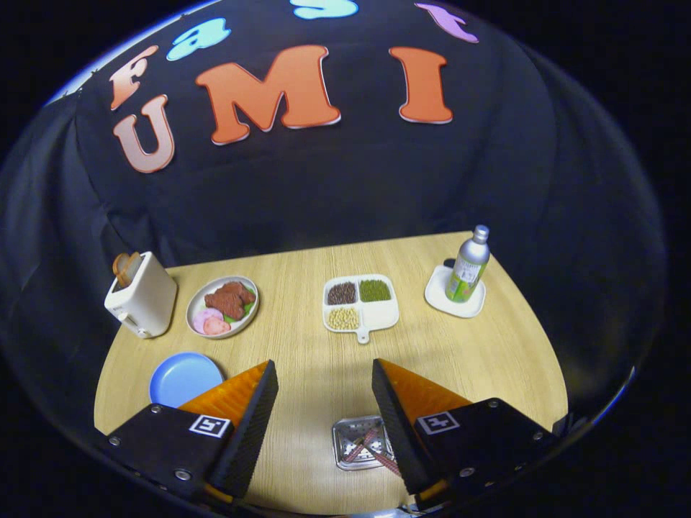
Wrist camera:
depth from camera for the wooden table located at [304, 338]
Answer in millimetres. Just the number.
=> 448
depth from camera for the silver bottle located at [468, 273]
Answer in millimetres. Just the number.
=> 400
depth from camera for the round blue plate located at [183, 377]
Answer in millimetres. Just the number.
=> 352
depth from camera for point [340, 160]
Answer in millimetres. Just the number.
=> 575
